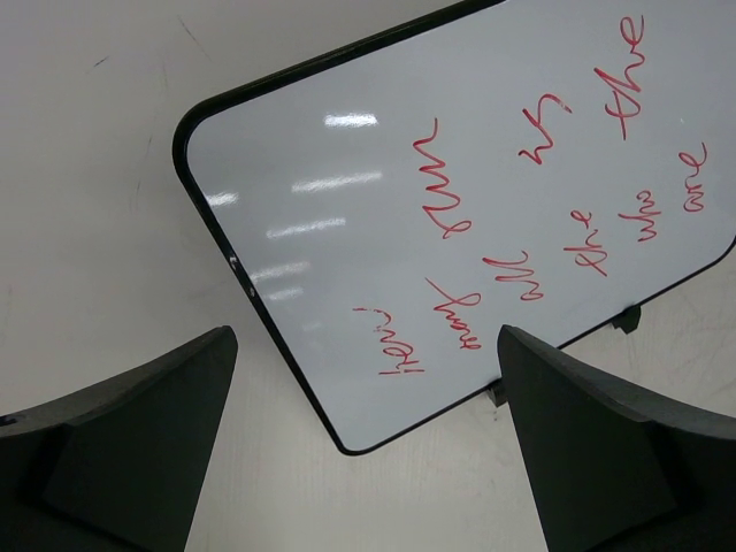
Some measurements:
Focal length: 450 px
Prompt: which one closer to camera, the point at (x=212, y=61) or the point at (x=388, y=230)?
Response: The point at (x=388, y=230).

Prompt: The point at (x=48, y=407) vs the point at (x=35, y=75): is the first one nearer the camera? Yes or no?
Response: Yes.

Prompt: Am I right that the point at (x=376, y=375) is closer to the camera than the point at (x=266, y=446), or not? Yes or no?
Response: Yes.

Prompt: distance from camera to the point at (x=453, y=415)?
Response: About 419 millimeters.

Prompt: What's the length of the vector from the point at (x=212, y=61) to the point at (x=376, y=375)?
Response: About 290 millimeters.

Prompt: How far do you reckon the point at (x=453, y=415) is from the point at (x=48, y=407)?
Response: About 377 millimeters.

